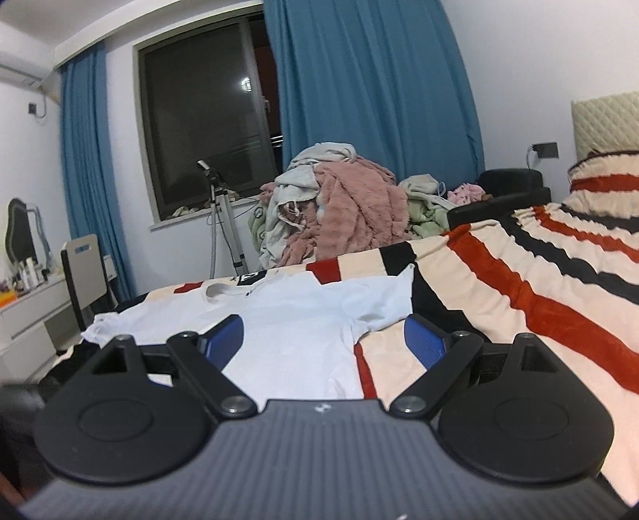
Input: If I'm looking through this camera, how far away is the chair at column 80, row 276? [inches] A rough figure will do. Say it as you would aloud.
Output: Forty-four inches.
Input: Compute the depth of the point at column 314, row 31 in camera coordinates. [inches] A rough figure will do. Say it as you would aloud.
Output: Sixty-three inches.
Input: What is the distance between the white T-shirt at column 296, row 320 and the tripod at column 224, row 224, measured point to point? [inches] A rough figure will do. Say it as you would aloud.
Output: Forty-seven inches.
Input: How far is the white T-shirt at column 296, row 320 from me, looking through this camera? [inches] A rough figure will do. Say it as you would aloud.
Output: Twenty-one inches.
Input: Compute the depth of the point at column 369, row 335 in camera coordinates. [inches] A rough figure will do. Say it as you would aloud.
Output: Nineteen inches.
